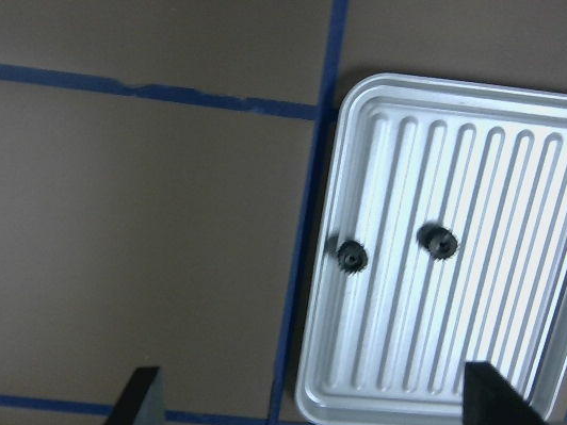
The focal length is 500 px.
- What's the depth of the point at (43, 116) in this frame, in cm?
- ~30.2 cm.
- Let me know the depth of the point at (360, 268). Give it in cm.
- ~34.1 cm.
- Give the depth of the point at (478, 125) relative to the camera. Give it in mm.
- ~315 mm.
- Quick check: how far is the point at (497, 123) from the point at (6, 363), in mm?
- ~374 mm.
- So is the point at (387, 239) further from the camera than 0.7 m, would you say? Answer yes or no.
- No.
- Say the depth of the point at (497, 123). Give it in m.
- ~0.318 m.
